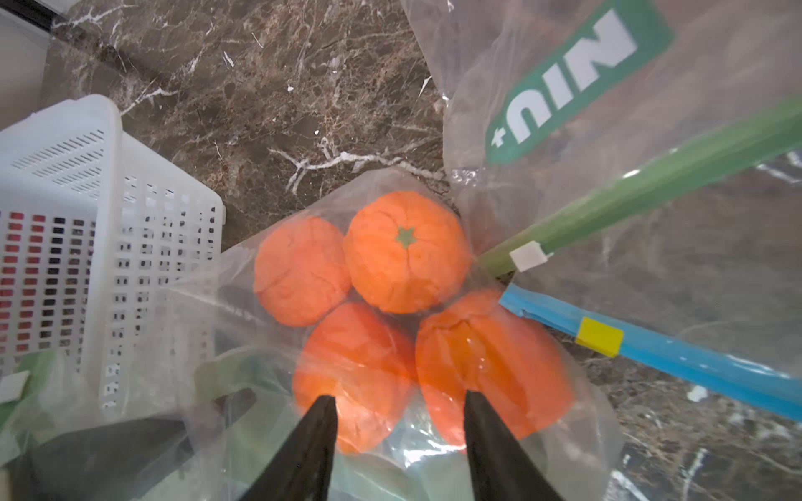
If you index the photo as a matrix with rows counted from the top, does the green zip at (650, 182) sit in a later row than the blue zip at (694, 364)?
Answer:
No.
Suppose the gripper grabbed at its current spot and missed the blue zip at (694, 364); from the camera's view, was the miss to the right or left of the blue zip at (694, 364)?
Answer:
Left.
Swinging the camera left or right would put the blue zip at (694, 364) closer to the centre of view. Which is it?
Answer:
Right.
A scanner reads this picture one horizontal line at a time, beginning with the bottom line. Which of the blue zip at (694, 364) or the green zip at (650, 182) does it reach first?
Answer:
The blue zip.
